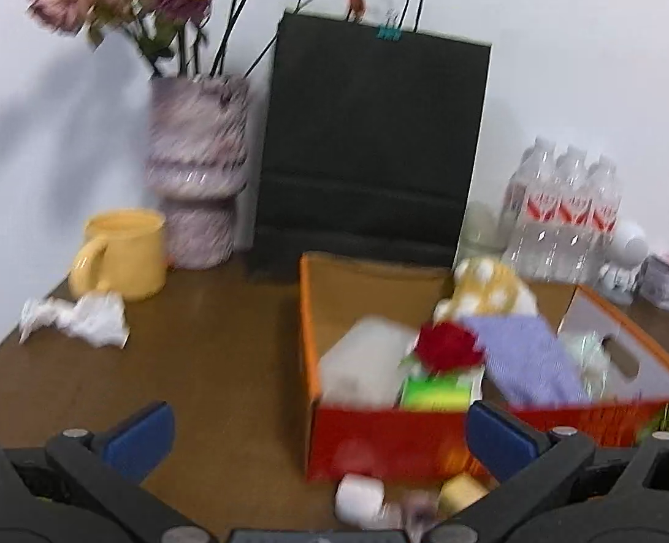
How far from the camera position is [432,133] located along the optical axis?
0.526 meters

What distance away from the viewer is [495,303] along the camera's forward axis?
420 mm

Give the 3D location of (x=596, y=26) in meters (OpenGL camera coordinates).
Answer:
(0.427, 0.402, -0.576)

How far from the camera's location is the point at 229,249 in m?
0.607

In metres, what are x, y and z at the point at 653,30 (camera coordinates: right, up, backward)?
(0.560, 0.428, -0.574)

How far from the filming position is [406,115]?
519mm

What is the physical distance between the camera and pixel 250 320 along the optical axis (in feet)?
1.535

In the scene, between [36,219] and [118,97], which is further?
[36,219]

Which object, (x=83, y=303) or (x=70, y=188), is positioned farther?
(x=70, y=188)

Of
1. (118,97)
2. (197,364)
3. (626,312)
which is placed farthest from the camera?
(626,312)

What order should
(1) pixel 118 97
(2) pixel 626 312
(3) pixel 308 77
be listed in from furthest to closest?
(2) pixel 626 312 > (1) pixel 118 97 > (3) pixel 308 77

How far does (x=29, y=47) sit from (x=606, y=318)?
0.879 m

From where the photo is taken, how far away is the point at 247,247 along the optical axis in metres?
0.661

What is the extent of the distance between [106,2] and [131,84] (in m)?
0.196

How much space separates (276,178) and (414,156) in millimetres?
168

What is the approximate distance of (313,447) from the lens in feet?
0.841

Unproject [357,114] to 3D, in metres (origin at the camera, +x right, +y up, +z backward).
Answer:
(0.027, 0.185, -0.518)

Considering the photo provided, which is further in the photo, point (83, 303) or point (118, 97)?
point (118, 97)

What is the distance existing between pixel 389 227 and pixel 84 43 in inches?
20.71

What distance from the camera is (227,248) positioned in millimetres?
601

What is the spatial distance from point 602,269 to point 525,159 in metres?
0.244

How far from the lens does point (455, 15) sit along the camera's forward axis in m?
0.573

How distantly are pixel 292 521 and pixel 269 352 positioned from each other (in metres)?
0.190
